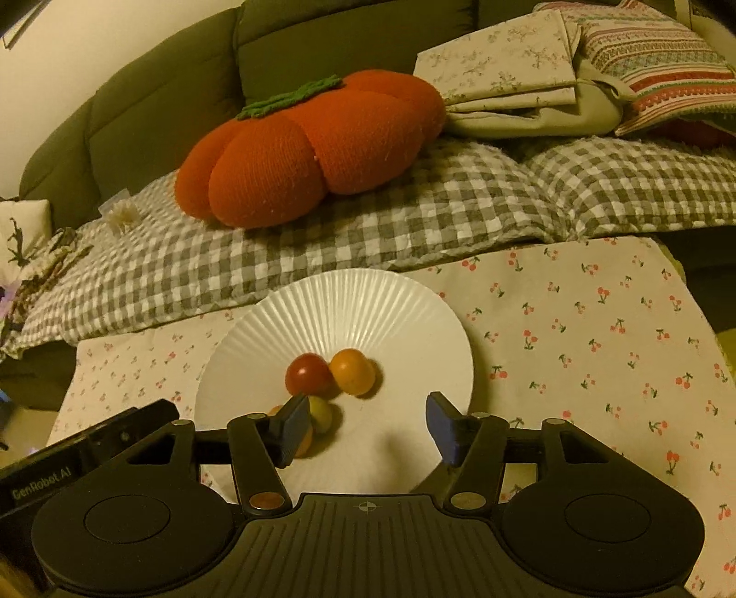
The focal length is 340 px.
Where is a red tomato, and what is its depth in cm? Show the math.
Position in the image: (307, 374)
Endpoints: (285, 374), (331, 374)
Span in the image = 331 - 285 = 46 px
Actual span ~ 3.5 cm
Distance = focal length * actual span / span in the image = 340 * 3.5 / 46 = 25.9 cm
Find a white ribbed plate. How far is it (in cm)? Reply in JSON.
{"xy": [382, 449], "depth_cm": 21.0}
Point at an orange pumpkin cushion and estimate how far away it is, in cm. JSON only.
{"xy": [261, 171], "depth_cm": 29.4}
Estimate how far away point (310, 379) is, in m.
0.243
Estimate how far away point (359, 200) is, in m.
0.356
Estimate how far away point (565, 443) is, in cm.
7.5
